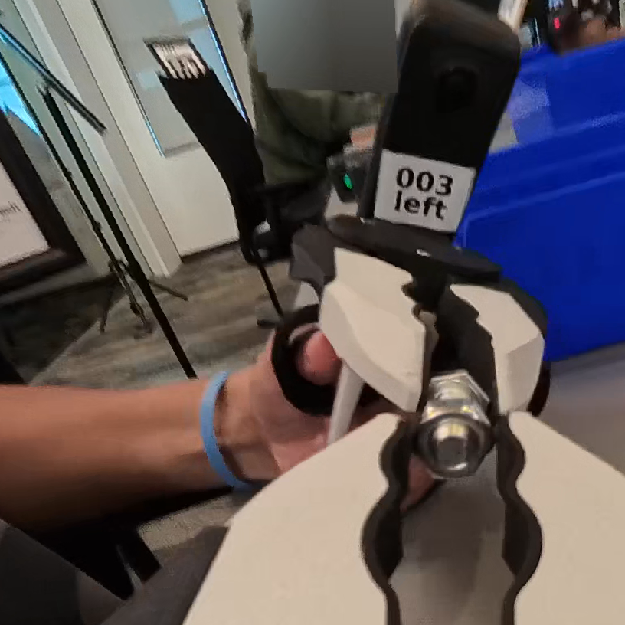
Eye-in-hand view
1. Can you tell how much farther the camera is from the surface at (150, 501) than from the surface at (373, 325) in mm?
223
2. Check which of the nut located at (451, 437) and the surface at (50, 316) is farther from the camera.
surface at (50, 316)
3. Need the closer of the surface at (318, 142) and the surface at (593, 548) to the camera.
surface at (593, 548)
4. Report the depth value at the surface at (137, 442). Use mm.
372
